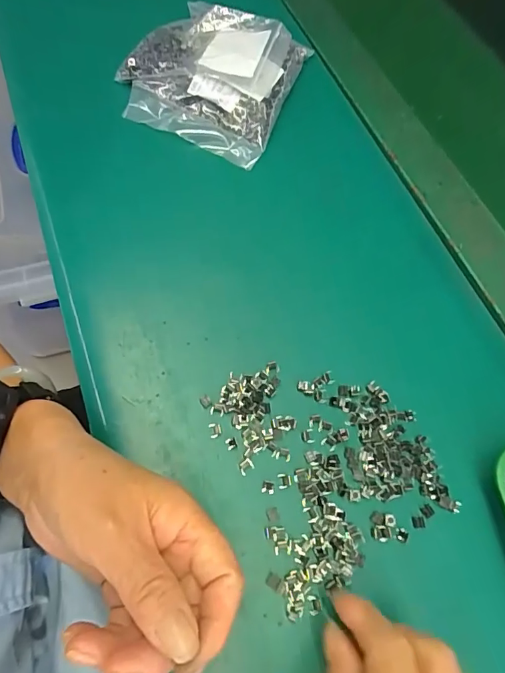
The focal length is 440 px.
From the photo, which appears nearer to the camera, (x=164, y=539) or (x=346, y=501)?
(x=164, y=539)

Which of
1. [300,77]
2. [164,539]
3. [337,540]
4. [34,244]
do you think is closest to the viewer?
[164,539]

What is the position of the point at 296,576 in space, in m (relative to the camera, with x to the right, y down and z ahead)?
(0.024, 0.135, 0.259)

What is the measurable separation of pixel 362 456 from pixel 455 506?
2.43 inches

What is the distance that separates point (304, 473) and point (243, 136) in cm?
28.3

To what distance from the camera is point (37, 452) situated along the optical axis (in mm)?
229

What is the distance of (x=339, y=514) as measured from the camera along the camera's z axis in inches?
10.77

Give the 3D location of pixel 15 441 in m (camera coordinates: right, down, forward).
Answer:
(-0.132, 0.057, 0.239)

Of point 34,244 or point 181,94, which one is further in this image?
point 34,244

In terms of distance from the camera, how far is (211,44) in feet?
1.217

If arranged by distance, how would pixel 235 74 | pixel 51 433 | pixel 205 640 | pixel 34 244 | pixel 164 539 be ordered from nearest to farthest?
pixel 205 640 → pixel 164 539 → pixel 51 433 → pixel 235 74 → pixel 34 244

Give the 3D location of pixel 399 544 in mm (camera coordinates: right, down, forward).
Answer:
(86, 123, 274)

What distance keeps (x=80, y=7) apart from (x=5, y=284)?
51.3 centimetres

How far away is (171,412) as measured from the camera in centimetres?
28.8

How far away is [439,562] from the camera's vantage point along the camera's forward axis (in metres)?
0.273

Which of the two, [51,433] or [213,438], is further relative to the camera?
[213,438]

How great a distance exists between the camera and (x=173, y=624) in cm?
18.9

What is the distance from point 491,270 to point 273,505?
248mm

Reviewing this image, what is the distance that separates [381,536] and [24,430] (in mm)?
216

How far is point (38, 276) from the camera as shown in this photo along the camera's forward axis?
67.7 centimetres

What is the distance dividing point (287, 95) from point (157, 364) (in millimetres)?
283

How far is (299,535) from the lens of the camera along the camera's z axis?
268 mm

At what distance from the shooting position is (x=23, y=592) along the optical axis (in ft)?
0.832
